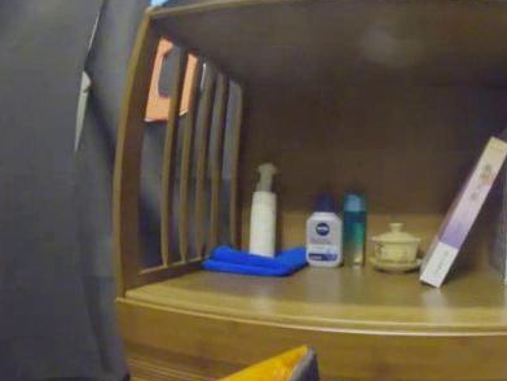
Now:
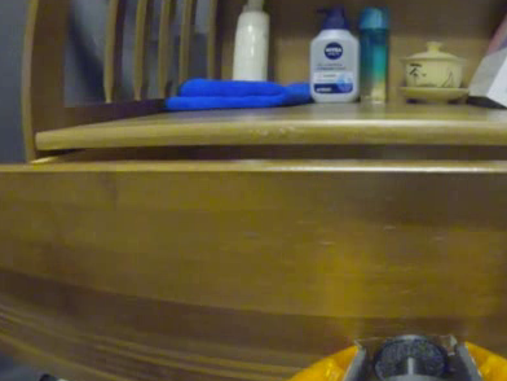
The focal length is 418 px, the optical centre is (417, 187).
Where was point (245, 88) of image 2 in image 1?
[257, 260]
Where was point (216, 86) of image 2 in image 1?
[238, 256]
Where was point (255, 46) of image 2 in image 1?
[265, 221]
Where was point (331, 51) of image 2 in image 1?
[321, 229]
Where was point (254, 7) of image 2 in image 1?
[264, 186]
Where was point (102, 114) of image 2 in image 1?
[162, 276]
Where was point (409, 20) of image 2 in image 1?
[382, 197]
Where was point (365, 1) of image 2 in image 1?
[347, 186]
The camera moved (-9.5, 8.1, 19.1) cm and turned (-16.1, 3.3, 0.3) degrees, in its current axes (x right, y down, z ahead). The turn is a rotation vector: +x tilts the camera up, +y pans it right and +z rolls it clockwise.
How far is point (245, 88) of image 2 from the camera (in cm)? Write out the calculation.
In image 1: (257, 260)
Lens distortion: too large to triangulate
Depth ≈ 40.0 cm
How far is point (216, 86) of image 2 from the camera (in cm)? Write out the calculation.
In image 1: (238, 256)
Lens distortion: too large to triangulate
Depth ≈ 39.7 cm
